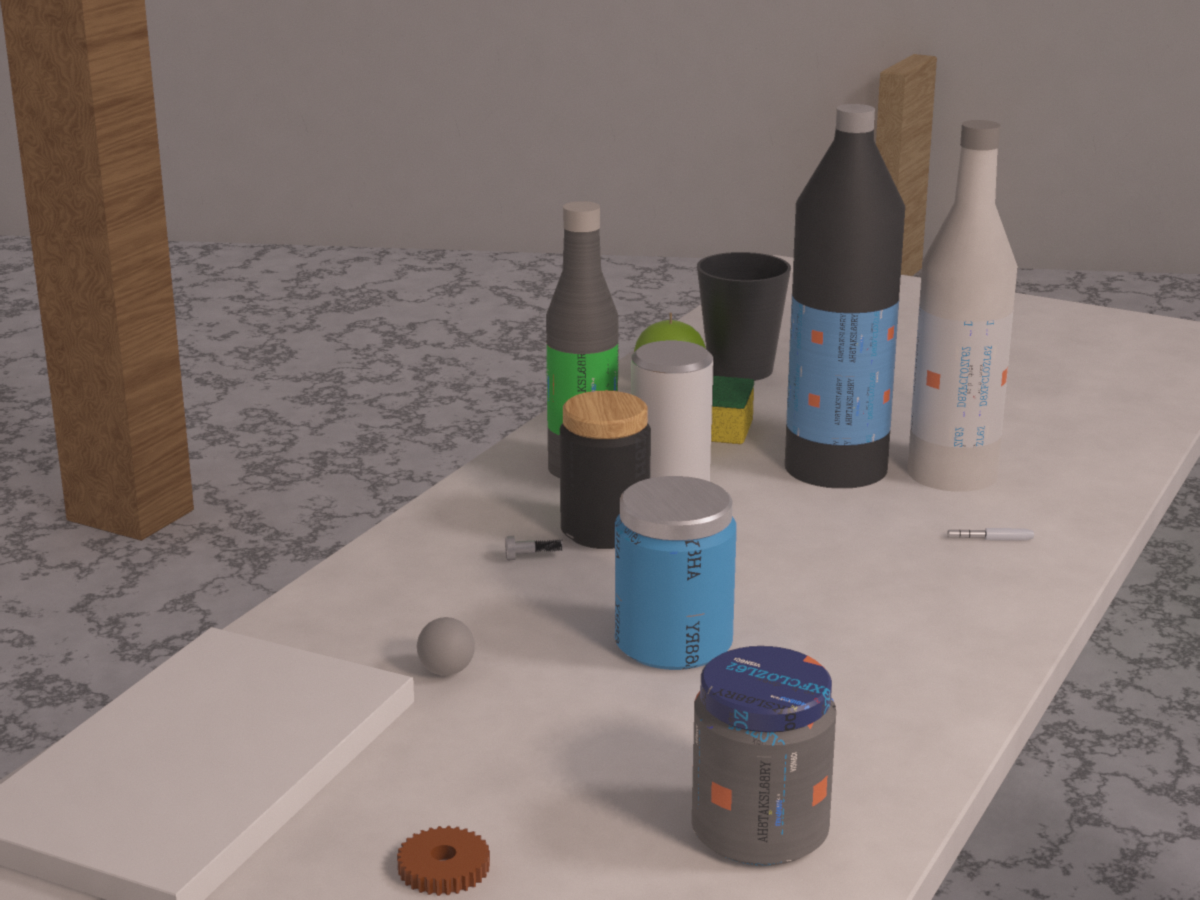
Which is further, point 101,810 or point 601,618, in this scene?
point 601,618

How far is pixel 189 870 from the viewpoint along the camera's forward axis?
1.054m

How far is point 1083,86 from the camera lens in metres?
4.465

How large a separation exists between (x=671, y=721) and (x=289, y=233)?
12.351 ft

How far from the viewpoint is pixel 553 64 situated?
4580mm

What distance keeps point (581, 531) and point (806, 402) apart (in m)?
0.231

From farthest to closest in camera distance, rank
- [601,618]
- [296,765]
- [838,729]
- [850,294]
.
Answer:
[850,294], [601,618], [838,729], [296,765]

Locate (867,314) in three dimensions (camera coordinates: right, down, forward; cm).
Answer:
(21.5, -10.9, 150.8)

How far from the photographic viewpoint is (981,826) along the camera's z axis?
8.182 feet

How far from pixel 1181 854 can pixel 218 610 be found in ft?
5.002

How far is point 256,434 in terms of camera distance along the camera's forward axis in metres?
3.704

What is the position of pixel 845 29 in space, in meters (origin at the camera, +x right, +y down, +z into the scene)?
(0.585, -1.002, 4.471)

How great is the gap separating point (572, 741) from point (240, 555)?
2097mm

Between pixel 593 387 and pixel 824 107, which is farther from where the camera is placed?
pixel 824 107

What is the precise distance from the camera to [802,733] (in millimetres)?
1057

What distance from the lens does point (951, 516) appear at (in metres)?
1.519

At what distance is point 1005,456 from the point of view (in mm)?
1628
